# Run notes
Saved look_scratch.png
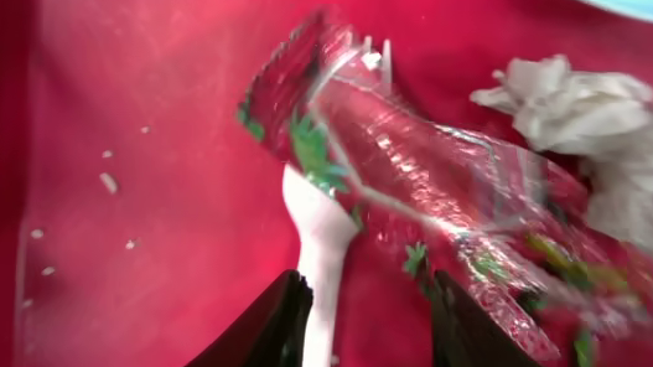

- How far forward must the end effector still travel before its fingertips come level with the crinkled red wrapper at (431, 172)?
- approx. 1.6 centimetres
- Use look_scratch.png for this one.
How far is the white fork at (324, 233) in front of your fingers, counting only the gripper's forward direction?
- approx. 1.7 centimetres
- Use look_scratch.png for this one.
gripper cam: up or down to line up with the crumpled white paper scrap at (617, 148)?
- up
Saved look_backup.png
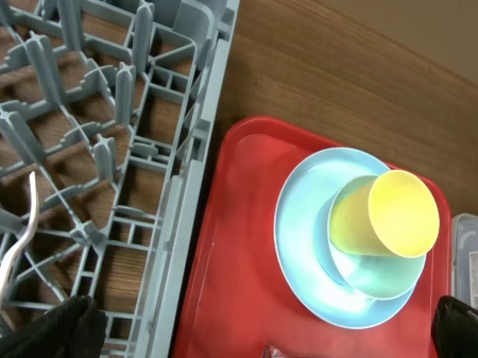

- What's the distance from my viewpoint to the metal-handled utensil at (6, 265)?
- approx. 22.1 centimetres
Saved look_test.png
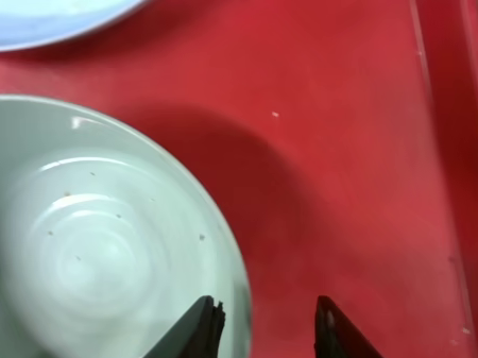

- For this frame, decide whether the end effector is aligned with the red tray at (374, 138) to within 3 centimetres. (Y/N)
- N
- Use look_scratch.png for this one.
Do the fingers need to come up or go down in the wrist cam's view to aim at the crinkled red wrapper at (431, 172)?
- up
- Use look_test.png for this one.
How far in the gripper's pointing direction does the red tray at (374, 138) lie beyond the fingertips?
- approx. 6.5 centimetres
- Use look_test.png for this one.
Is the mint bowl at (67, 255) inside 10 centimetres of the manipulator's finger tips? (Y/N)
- Y
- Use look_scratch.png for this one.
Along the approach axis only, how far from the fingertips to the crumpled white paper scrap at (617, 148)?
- approx. 1.4 centimetres
